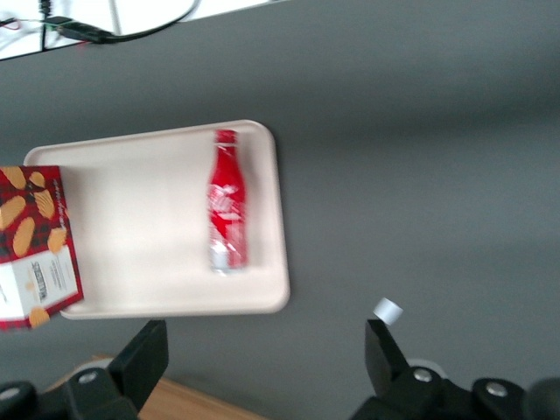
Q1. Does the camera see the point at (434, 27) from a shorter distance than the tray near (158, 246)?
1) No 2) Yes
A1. 2

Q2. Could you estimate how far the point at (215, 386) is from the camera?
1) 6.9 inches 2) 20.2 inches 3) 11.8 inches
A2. 2

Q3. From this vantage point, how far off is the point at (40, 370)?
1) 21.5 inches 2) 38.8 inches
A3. 1

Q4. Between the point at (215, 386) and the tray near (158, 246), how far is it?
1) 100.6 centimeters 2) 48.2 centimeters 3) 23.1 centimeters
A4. 3

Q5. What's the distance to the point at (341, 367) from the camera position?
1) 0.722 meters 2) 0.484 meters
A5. 2

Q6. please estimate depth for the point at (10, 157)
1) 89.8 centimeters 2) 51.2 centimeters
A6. 2

